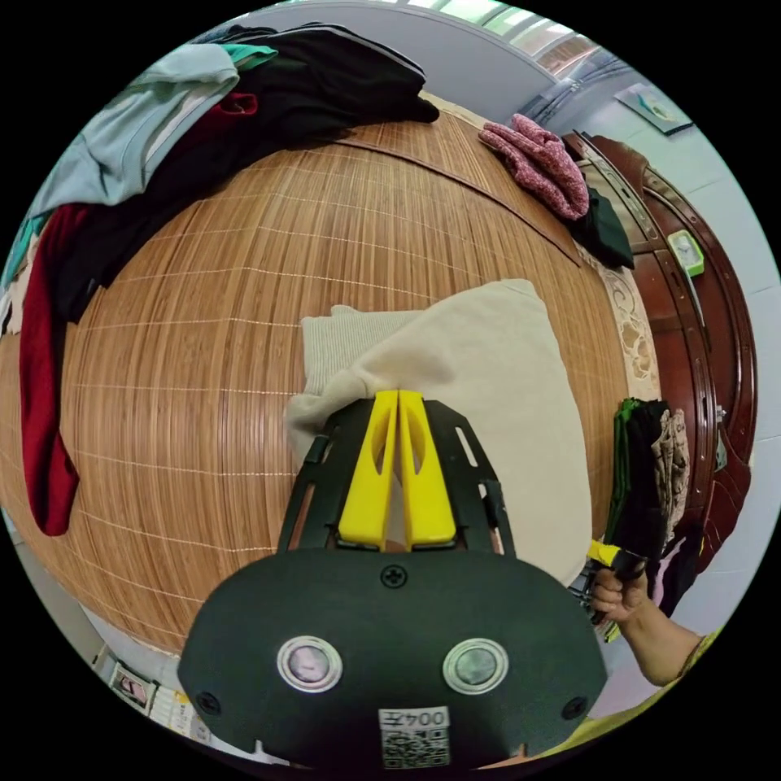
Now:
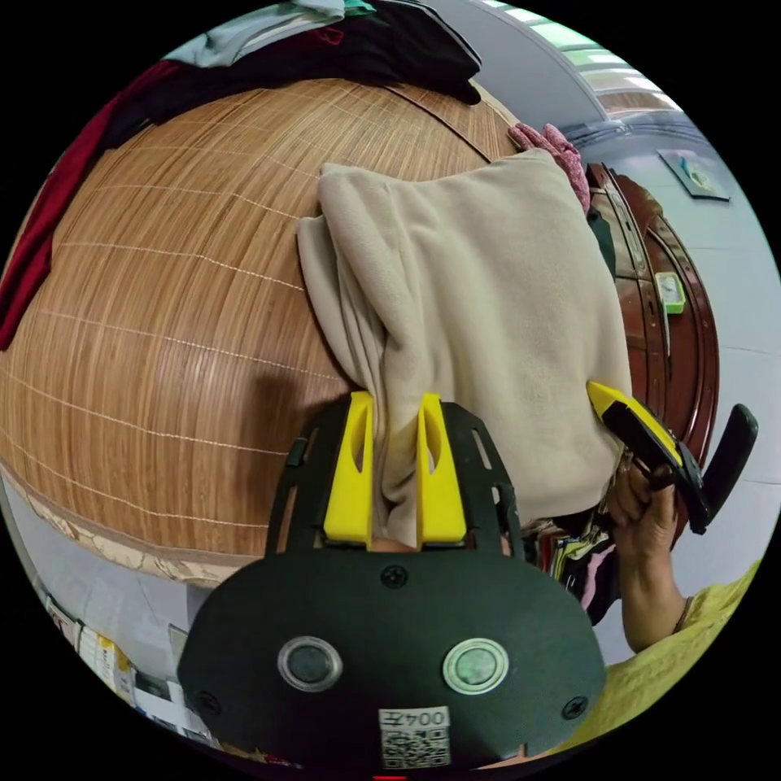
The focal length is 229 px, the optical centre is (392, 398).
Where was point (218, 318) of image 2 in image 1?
[268, 523]
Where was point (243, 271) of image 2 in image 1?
[271, 474]
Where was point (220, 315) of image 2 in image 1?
[269, 520]
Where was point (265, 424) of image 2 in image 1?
hidden
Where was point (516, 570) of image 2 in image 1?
on the gripper
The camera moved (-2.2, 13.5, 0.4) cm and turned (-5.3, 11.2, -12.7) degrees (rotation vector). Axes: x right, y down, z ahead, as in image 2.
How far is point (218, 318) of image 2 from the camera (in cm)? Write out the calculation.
In image 1: (268, 523)
Lens distortion: too large to triangulate
Depth ≈ 15.1 cm
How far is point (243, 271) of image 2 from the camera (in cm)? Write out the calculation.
In image 1: (271, 474)
Lens distortion: too large to triangulate
Depth ≈ 15.8 cm
